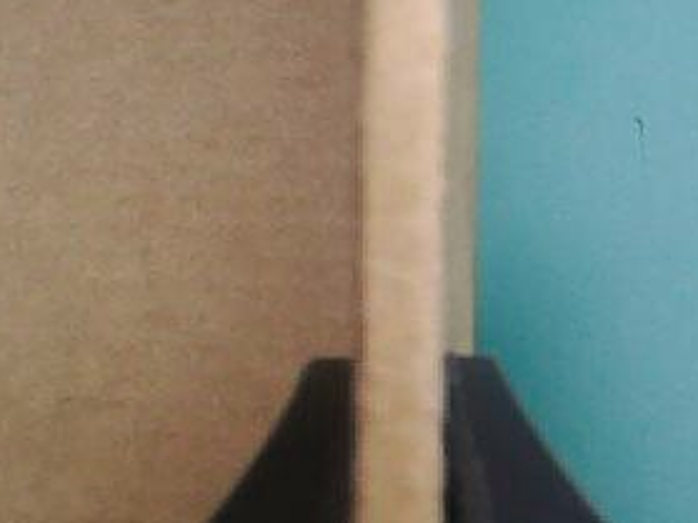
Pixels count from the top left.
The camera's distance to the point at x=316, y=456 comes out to 3.9 inches.
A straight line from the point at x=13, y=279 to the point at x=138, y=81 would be 1.3 inches long.
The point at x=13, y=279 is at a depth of 7.0 inches.
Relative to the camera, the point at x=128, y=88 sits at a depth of 6.9 inches.
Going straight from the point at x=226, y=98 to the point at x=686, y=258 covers 9.2 inches.
